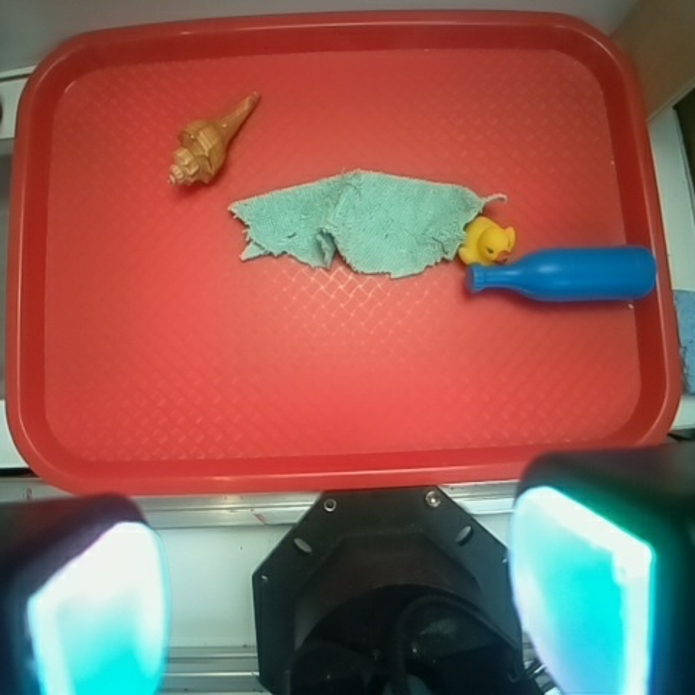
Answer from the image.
The physical length of the blue bottle at <565, 274> comes to roughly 11.8 centimeters.
Width-wise, the blue bottle at <565, 274> comes in at 3.2 centimeters.
Straight-line distance, the red tray at <338, 471> to the yellow duck at <488, 241>: 16.6 centimeters.
